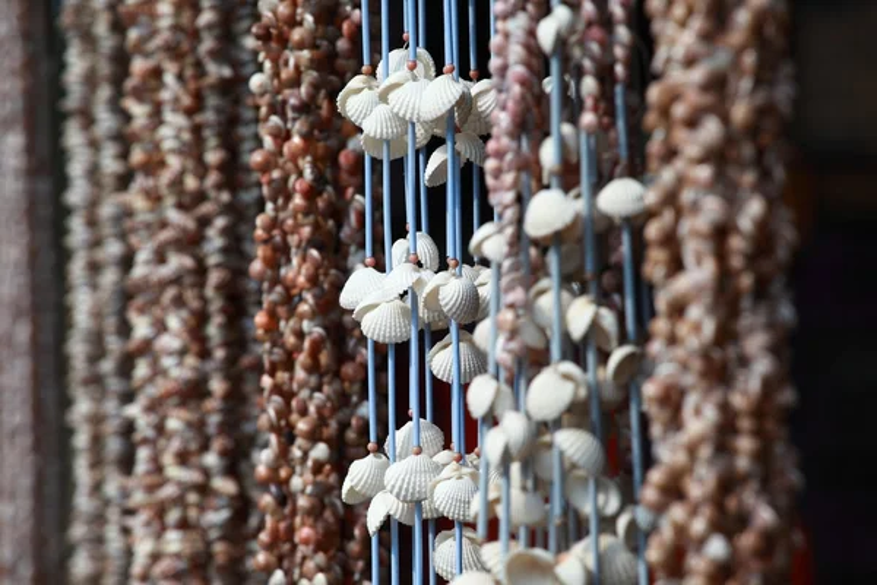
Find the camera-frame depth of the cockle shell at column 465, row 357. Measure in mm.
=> roughly 947 mm
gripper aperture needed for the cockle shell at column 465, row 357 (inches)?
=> roughly 1.1 in
